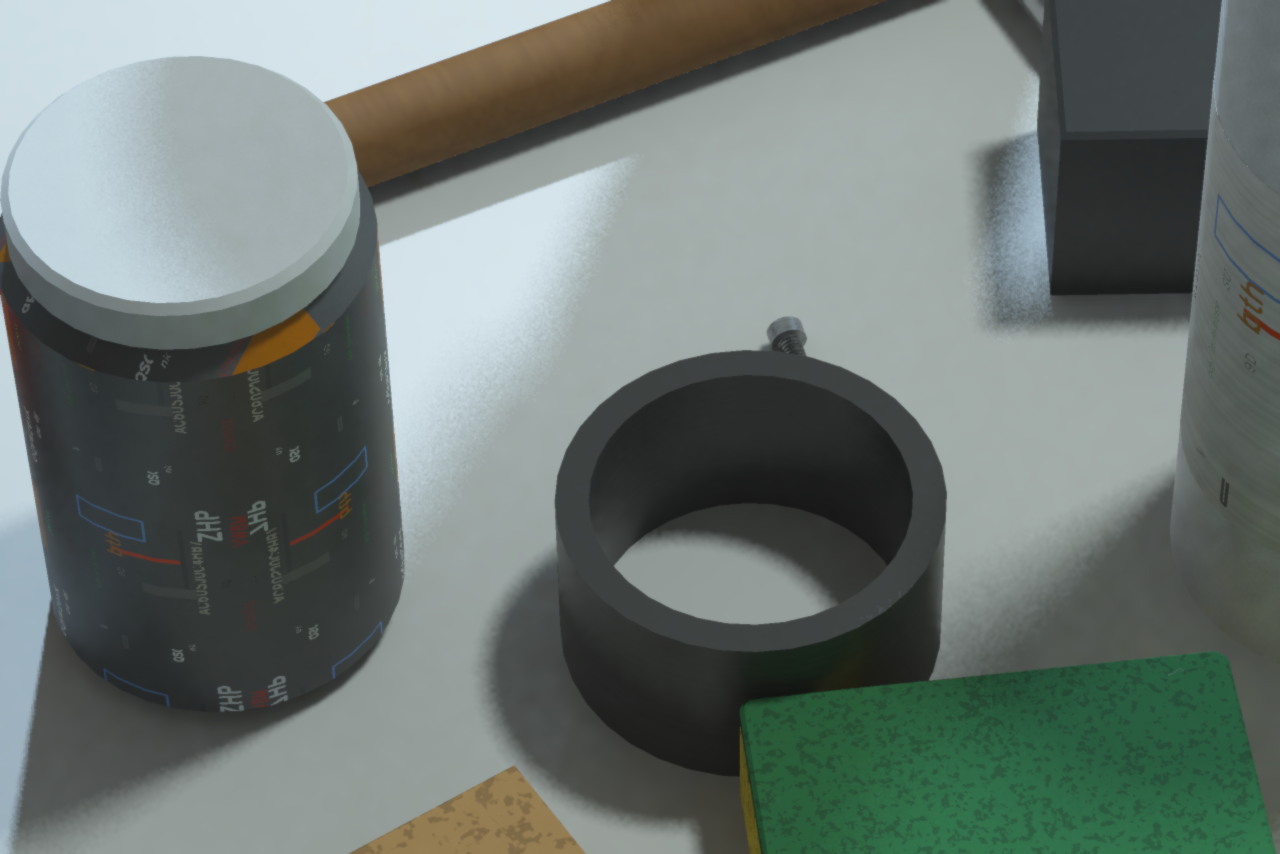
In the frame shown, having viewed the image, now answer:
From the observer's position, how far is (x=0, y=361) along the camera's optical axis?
1.281 m

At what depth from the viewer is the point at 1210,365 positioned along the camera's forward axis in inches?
45.83

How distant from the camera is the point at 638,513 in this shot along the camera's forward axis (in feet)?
4.042

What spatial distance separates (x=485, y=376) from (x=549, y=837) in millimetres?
165

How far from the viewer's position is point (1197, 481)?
3.925ft

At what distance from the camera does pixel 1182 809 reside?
114.3cm

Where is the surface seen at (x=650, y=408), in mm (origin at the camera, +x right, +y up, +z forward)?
(2, 4, 1207)

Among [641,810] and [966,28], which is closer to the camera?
[641,810]

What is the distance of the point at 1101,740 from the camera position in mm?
1156

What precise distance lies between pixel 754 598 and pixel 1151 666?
108 mm

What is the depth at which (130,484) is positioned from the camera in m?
1.140

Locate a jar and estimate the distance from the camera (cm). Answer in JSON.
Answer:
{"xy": [203, 381], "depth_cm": 111.0}

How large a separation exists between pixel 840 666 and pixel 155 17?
309 mm

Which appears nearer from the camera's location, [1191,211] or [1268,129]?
[1268,129]

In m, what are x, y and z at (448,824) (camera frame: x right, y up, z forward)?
(-0.044, -0.090, 1.153)

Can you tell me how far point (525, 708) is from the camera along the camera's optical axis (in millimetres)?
1207

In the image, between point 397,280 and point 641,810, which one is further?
point 397,280

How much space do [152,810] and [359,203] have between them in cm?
16.0
